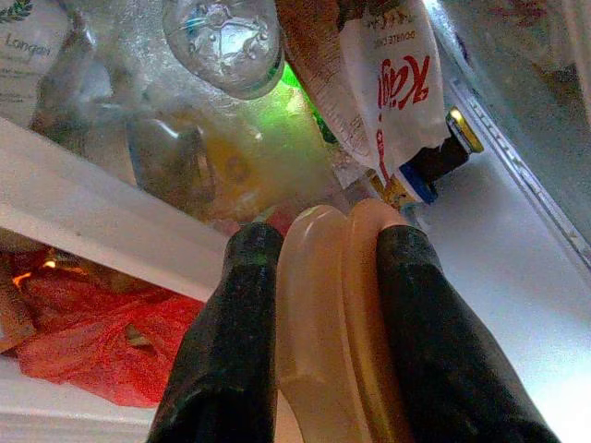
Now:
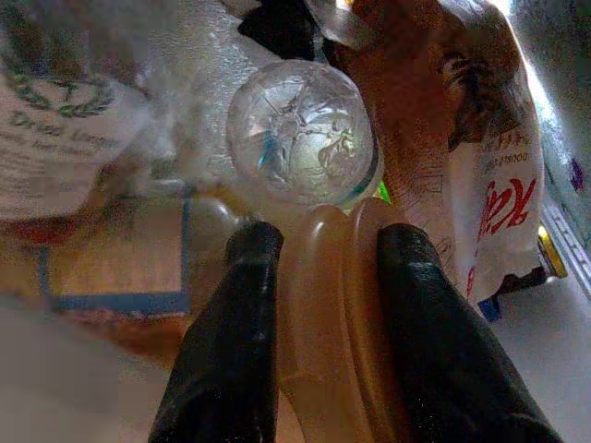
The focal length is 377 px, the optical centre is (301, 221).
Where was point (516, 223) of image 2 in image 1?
[420, 99]
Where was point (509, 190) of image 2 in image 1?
[405, 67]
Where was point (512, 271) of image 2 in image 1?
[428, 144]
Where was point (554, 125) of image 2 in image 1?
[436, 5]
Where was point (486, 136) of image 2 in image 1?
[366, 13]
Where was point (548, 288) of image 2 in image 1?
[472, 164]
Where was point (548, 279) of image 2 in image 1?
[470, 156]
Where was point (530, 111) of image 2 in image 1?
out of view
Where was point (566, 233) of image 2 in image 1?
[482, 117]
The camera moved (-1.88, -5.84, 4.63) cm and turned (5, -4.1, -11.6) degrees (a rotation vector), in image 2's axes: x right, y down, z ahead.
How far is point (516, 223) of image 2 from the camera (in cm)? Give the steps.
Same point in image 1: (420, 99)
Lens distortion: small
Without the rotation = (420, 99) rotated by (-5, 4.1, 11.6) degrees = (467, 160)
Disparity in y = 160 - 223 = -63 px
Pixels from centre = 160 - 221 = -61 px
Depth = (focal length * move down - pixels from centre * move ahead) / disparity = (377 * (-5.84) - (-61) * 4.63) / (-63) = (-2201.68 - (-282.43)) / (-63) = -1919.25 / (-63) = 30.5 cm
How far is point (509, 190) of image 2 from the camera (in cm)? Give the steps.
Same point in image 1: (405, 67)
Lens distortion: small
Without the rotation = (405, 67) rotated by (-5, 4.1, 11.6) degrees = (457, 127)
Disparity in y = 127 - 190 = -63 px
Pixels from centre = 127 - 221 = -94 px
Depth = (focal length * move down - pixels from centre * move ahead) / disparity = (377 * (-5.84) - (-94) * 4.63) / (-63) = (-2201.68 - (-435.22)) / (-63) = -1766.46 / (-63) = 28.0 cm
